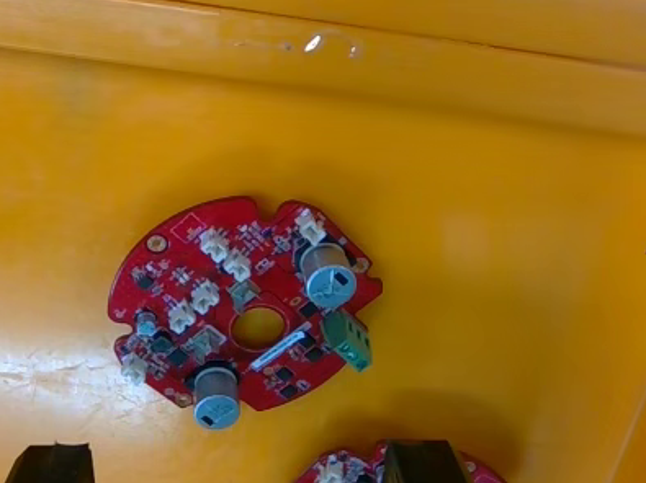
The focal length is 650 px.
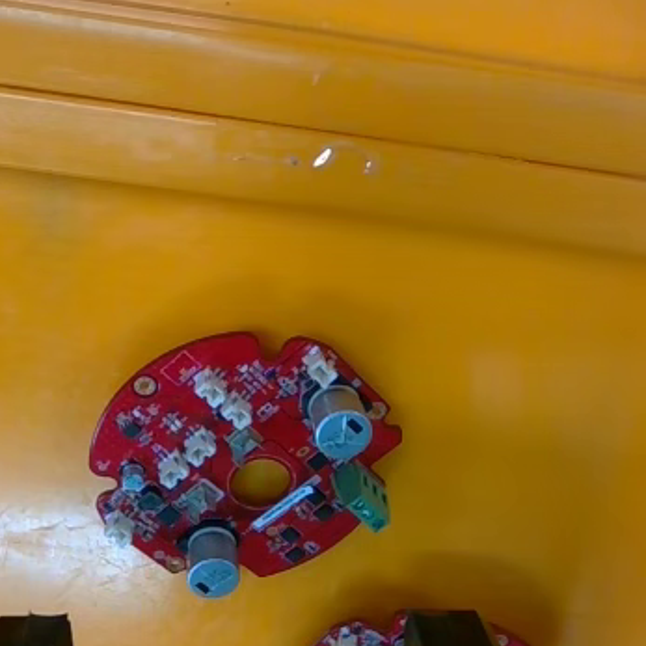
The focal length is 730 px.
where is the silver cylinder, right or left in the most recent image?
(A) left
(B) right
(A) left

